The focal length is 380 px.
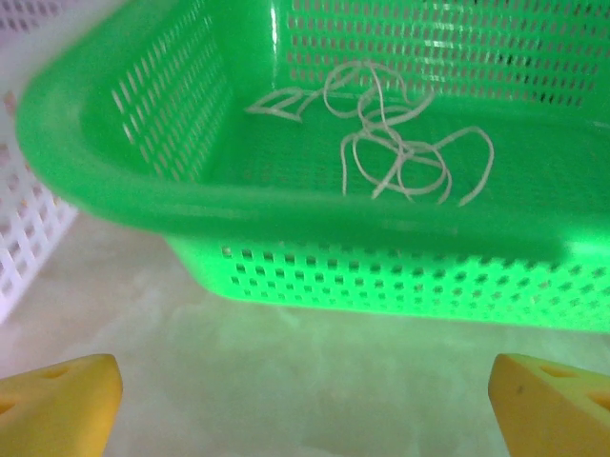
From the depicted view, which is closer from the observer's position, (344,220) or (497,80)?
(344,220)

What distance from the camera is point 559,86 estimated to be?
0.290 meters

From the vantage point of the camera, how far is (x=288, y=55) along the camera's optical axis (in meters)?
0.285

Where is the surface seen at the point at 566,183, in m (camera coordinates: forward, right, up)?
(0.247, 0.174, 0.033)

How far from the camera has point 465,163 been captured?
25.3cm

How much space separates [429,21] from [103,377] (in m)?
0.297

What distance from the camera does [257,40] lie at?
0.273m

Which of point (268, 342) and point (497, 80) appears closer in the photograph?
point (268, 342)

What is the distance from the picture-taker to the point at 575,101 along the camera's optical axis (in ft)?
0.962

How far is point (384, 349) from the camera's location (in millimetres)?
167

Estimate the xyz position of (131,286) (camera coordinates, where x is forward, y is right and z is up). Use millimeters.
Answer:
(181, -85, -26)

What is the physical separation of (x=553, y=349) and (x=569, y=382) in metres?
0.118

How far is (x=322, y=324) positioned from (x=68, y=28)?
6.25 inches

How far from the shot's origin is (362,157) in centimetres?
25.0

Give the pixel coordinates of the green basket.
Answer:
(381, 276)

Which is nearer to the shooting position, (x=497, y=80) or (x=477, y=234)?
(x=477, y=234)

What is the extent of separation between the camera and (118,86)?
146mm
